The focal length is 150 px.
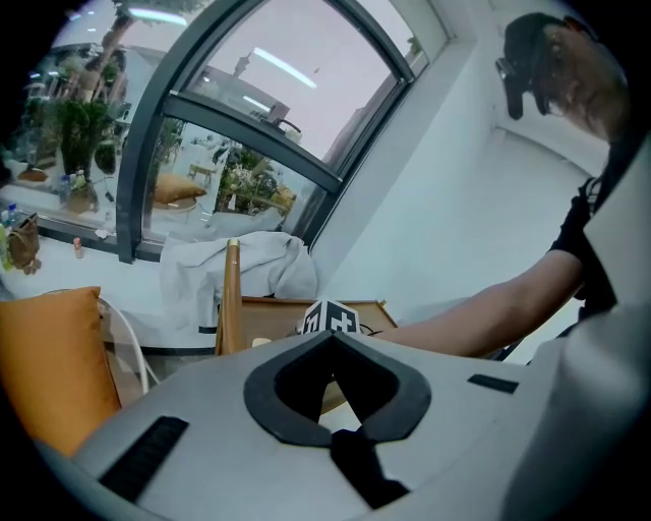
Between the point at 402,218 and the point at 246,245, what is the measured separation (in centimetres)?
72.2

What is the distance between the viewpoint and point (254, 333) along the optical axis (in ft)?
0.999

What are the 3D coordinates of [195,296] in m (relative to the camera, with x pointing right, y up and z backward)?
(-0.470, -0.136, -0.438)

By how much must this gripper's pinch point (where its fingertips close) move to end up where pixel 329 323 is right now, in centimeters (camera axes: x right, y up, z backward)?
(-0.7, -2.8, -7.5)

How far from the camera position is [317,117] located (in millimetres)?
551

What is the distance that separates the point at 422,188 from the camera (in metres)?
0.573

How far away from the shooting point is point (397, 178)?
1.950 feet

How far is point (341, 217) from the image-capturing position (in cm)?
78.2

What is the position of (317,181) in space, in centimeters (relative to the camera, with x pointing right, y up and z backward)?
(-5.1, 38.4, -71.7)

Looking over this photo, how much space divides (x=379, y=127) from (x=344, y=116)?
0.668 feet

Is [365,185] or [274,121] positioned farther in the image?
[365,185]

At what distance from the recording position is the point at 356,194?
73.1cm

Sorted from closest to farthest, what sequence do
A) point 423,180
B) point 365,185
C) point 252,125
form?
point 252,125
point 423,180
point 365,185

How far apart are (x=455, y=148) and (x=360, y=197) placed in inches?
19.52

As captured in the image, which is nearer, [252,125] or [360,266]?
[252,125]

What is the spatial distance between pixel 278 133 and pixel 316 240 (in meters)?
0.569

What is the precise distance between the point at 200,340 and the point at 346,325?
1.876 ft

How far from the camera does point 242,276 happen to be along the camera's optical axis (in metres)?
0.577

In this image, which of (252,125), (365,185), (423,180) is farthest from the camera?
(365,185)

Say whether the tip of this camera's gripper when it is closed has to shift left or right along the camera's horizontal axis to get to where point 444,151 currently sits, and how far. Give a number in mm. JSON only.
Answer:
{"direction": "right", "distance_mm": 494}

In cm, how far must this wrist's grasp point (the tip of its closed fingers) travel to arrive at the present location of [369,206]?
66.4

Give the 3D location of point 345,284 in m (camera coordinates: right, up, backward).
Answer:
(0.094, -0.142, -0.827)

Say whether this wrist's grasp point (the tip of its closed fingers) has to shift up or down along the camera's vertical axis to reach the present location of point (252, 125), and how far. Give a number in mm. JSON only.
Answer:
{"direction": "up", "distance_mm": 552}

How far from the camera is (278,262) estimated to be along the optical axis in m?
0.682

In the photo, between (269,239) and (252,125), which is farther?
(269,239)

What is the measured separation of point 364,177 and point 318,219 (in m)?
0.340

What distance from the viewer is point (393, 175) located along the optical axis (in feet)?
1.985
